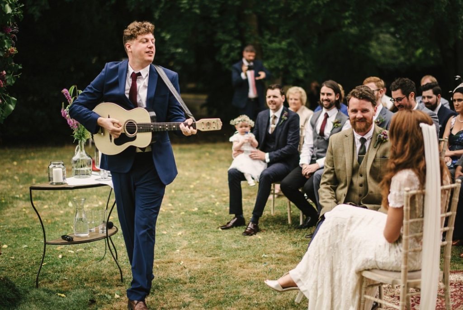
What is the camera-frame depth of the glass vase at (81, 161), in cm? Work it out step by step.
Edges: (81, 141), (81, 178)
True size across the line of sight ≈ 38.2 cm
Apparent size = 178 − 141 = 37 px
Focal length ≈ 510 px
Depth = focal length × true size / apparent size = 510 × 38.2 / 37 = 526.5 cm
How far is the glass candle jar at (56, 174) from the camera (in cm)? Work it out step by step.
Edges: (56, 161), (56, 185)
True size across the line of sight ≈ 23.8 cm
Apparent size = 185 − 161 = 24 px
Depth = focal length × true size / apparent size = 510 × 23.8 / 24 = 505.8 cm
